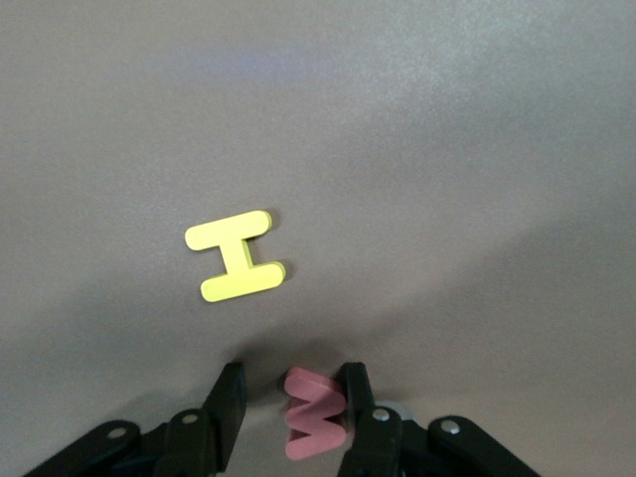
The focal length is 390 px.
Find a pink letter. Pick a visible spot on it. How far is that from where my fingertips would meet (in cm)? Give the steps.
Where the fingertips would meet: at (294, 380), depth ≈ 16.4 cm
Pink letter: at (315, 418), depth ≈ 15.0 cm
Forward = object depth - fingertip depth = 15.0 - 16.4 = -1.4 cm
Right of the fingertips ≈ 0.9 cm
Down from the fingertips ≈ 1.0 cm
Distance = √(forward² + right² + down²) = √((-1.4)² + 0.9² + 1.0²) = 1.9 cm
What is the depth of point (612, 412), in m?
0.155
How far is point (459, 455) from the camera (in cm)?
9.5
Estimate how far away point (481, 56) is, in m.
0.138
